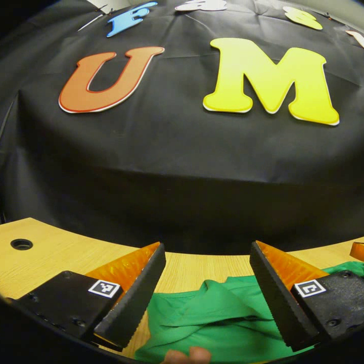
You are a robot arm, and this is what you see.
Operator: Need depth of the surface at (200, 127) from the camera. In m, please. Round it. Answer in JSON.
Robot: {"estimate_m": 0.30}
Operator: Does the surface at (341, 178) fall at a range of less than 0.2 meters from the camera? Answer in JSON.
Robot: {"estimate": false}
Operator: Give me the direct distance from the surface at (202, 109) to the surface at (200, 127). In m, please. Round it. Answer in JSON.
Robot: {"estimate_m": 0.05}
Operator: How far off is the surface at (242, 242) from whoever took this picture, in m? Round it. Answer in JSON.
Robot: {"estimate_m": 0.32}
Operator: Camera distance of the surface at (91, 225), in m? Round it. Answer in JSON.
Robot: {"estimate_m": 0.37}
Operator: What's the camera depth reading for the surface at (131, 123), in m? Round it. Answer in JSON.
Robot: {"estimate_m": 0.32}
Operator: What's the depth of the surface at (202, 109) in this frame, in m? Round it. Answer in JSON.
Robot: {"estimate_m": 0.30}
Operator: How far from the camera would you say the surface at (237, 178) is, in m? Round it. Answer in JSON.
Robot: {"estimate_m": 0.29}
